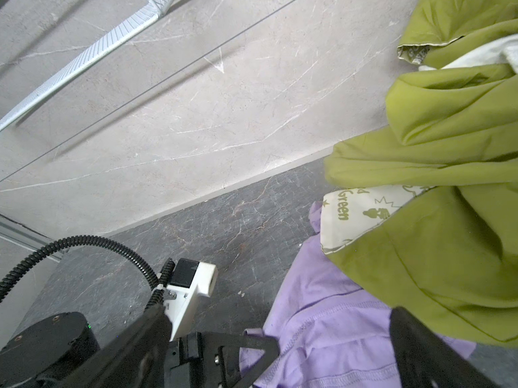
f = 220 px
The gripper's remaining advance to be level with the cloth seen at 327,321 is 90mm.
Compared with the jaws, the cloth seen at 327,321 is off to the right.
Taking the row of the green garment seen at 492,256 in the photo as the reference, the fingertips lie below it.
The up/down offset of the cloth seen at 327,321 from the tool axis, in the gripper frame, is 138mm down.
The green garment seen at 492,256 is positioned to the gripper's right.
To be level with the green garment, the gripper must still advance 75mm.
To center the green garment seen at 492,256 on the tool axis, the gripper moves 173mm right and 40mm down.
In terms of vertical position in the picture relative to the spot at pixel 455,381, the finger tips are further up.
